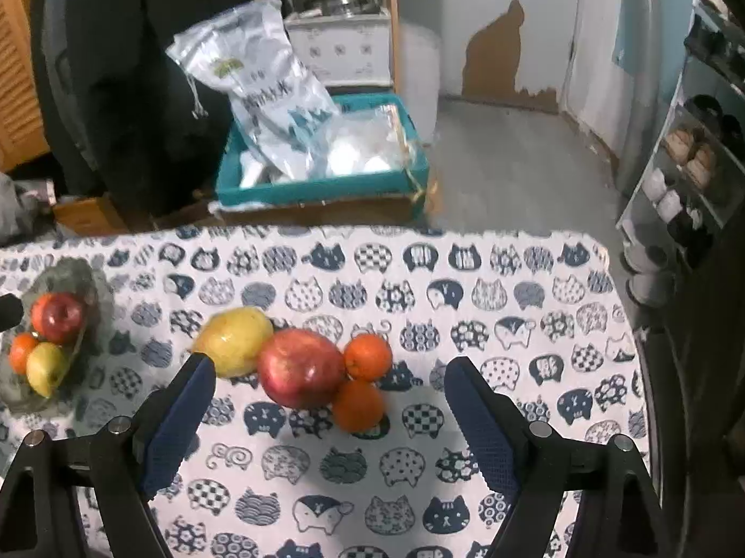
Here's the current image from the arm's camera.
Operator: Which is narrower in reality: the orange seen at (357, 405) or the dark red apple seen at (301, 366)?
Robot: the orange
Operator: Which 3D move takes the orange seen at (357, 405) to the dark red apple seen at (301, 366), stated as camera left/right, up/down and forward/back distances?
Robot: 4.5 cm left, then 3.3 cm up, then 0.3 cm forward
